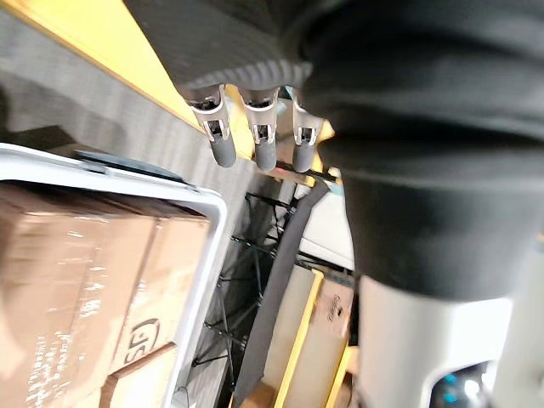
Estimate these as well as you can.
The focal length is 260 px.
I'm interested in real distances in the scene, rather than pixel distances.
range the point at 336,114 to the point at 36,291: 31.9 centimeters.
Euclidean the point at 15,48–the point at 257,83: 70.4 centimeters.
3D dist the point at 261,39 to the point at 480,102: 4.8 centimeters.
